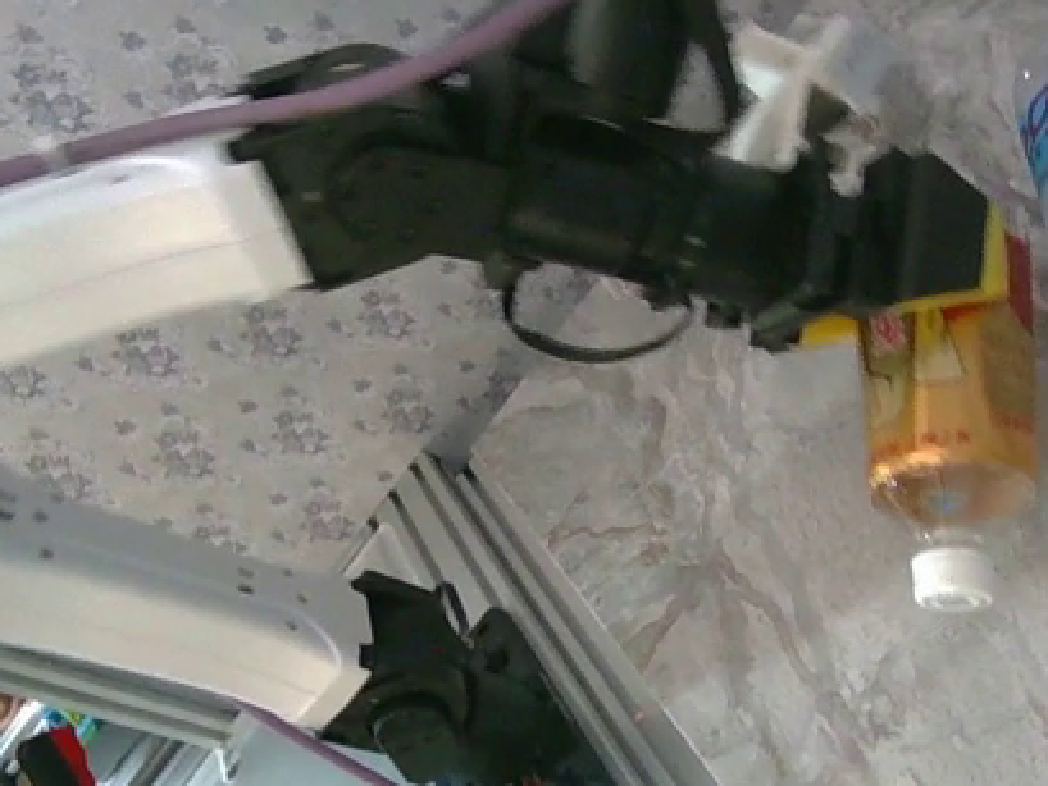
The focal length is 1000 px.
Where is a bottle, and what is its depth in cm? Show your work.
Location: (949, 375)
Edge pixels: (866, 428), (1035, 420)
Apparent size = sqrt((1035 - 866)**2 + (428 - 420)**2) = 169 px
True size ~ 6.6 cm
Depth = focal length * true size / apparent size = 1000 * 6.6 / 169 = 39.1 cm
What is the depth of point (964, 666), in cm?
43.6
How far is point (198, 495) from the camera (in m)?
0.77
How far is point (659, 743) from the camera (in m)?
0.54
